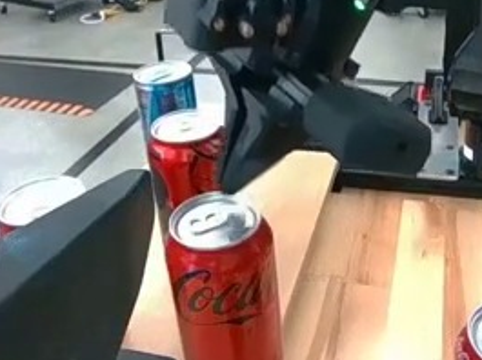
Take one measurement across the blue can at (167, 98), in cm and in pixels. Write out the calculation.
Real size ≈ 4.7 cm
Edges: (139, 103), (193, 94)
Apparent size = √((193 - 139)² + (103 - 94)²) = 55 px
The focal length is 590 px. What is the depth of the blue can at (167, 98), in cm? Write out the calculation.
Distance from the camera = focal length × real size / apparent size = 590 × 4.7 / 55 = 50.4 cm
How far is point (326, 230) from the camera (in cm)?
59.7
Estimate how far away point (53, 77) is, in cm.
324.9
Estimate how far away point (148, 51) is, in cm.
352.7
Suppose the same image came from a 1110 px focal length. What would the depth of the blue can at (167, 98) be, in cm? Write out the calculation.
Distance from the camera = focal length × real size / apparent size = 1110 × 4.7 / 55 = 94.9 cm
